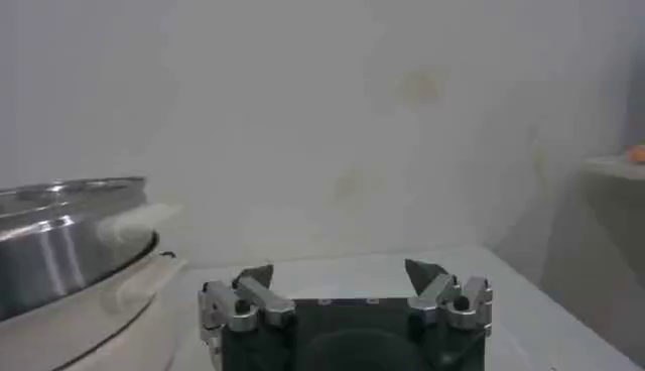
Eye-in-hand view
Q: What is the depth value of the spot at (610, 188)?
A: Approximately 25 inches.
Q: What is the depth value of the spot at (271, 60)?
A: Approximately 23 inches.
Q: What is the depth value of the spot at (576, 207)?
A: Approximately 25 inches.
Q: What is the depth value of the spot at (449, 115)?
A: Approximately 24 inches.
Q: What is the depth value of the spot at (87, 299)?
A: Approximately 11 inches.
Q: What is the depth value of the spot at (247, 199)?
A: Approximately 25 inches.
